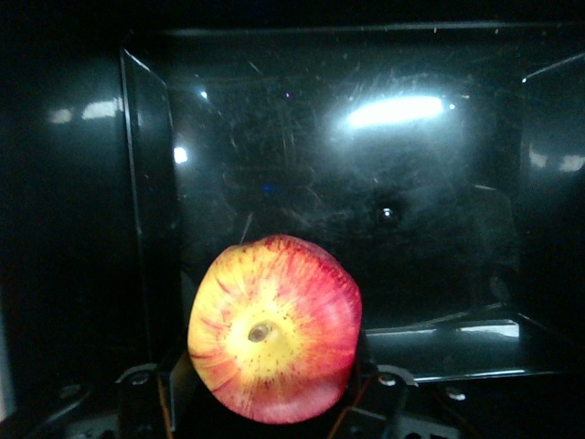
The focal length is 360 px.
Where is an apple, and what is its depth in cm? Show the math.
Position in the image: (275, 322)
Edge pixels: (252, 418), (297, 237)
Apparent span = √((297 - 252)² + (418 - 237)²) = 187 px
True span ≈ 6.8 cm
Depth = focal length · true span / apparent span = 360 · 6.8 / 187 = 13.1 cm
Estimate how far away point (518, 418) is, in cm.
20.2
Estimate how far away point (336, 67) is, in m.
0.203
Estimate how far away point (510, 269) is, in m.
0.222
